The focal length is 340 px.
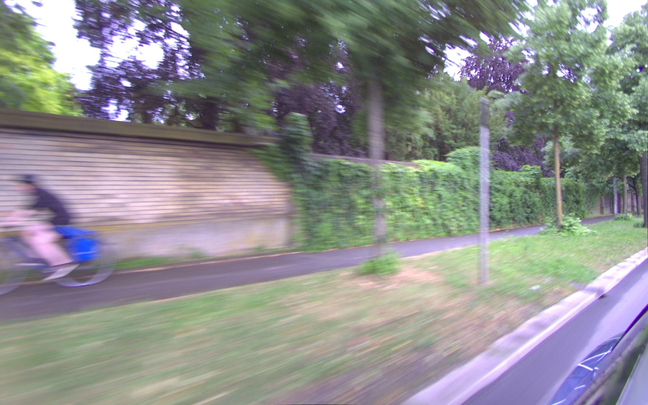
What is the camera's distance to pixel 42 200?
4.53m

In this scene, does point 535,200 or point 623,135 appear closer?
point 623,135

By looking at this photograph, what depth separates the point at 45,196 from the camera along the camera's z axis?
14.9 feet

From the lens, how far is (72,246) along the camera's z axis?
4.88 m

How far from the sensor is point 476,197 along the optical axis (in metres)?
14.2

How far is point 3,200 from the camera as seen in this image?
5156 millimetres

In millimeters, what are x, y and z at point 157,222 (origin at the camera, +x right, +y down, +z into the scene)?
(-3161, 455, 6536)

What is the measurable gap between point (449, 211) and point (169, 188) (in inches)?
392

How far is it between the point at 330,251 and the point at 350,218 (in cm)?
154

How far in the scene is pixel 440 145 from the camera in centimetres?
2479

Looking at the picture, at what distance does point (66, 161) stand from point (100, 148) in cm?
55

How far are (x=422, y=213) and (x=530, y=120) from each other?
20.5ft

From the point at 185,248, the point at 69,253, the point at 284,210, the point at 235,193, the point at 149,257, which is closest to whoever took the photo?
the point at 69,253

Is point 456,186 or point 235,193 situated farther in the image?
point 456,186

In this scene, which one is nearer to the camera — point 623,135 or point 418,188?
point 418,188

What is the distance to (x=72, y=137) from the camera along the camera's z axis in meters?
5.70

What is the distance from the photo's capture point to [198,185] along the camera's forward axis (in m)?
7.09

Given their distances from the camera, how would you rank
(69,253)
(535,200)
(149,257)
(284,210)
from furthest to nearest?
1. (535,200)
2. (284,210)
3. (149,257)
4. (69,253)

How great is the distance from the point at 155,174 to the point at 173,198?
567 millimetres

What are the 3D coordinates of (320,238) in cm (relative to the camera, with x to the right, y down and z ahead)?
(1, 98, 857)

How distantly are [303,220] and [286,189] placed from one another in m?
0.86

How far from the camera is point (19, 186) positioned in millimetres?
5084

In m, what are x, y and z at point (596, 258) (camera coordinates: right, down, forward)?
(6.27, 1.29, 7.59)
